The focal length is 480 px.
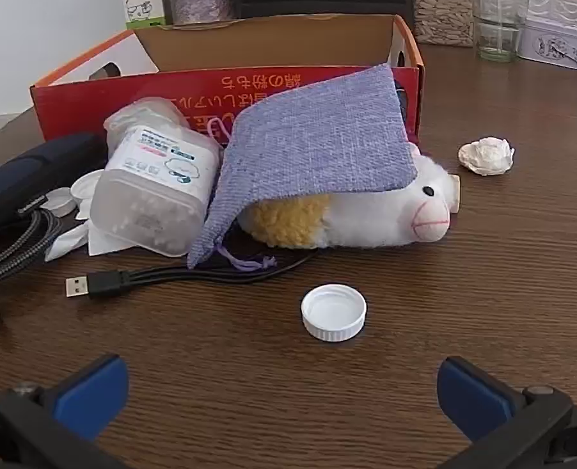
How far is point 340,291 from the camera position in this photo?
230mm

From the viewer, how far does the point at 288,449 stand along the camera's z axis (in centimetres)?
17.2

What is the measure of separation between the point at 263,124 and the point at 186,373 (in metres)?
0.138

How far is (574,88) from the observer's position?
20.02 inches

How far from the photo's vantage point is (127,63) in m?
0.520

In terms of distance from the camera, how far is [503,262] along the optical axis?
25.2 centimetres

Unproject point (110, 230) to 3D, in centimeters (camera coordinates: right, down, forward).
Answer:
(-10.2, -0.3, 26.0)

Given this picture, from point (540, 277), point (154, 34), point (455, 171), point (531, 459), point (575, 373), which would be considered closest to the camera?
point (531, 459)

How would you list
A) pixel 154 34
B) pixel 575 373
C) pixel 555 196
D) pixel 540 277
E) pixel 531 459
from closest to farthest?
pixel 531 459, pixel 575 373, pixel 540 277, pixel 555 196, pixel 154 34

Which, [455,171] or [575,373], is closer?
[575,373]

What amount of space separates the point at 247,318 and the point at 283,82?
0.186 m

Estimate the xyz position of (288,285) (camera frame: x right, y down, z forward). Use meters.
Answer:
(0.000, 0.027, 0.250)

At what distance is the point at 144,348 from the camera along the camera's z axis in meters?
0.218

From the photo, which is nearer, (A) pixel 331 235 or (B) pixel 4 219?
(A) pixel 331 235

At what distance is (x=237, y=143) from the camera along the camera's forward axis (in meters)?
0.265

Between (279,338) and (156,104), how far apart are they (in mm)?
210

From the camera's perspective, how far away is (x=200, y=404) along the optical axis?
7.54 inches

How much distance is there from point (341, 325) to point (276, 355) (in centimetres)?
3.3

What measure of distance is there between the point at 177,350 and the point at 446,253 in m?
0.156

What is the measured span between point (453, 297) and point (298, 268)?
0.085 metres

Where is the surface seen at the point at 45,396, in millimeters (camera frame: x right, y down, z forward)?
(-51, 34, 87)

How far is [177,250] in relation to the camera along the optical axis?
26.7 cm

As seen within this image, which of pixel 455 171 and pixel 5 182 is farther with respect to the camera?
pixel 455 171
